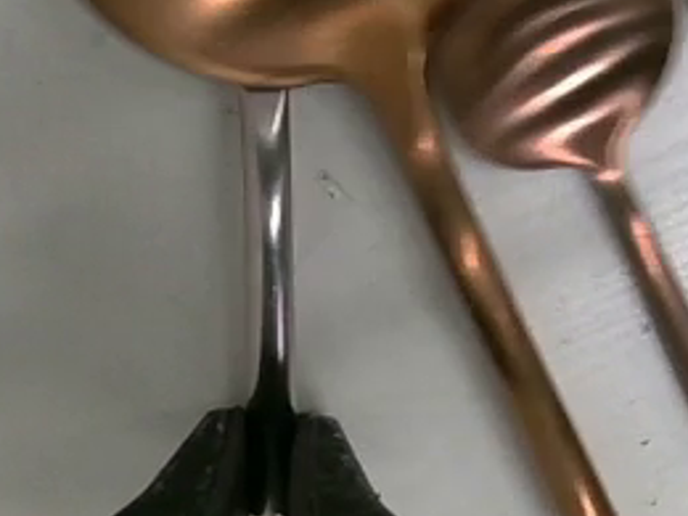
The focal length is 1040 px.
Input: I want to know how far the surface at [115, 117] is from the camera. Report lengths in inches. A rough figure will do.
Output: Approx. 5 inches.
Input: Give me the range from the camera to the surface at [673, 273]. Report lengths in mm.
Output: Approx. 140 millimeters.
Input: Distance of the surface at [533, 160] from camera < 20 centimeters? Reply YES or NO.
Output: YES.
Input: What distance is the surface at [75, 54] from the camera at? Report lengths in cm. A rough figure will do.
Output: Approx. 13 centimeters.
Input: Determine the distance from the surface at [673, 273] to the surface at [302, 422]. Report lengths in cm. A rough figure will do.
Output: Approx. 5 centimeters.
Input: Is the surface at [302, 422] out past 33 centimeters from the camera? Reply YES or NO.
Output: NO.
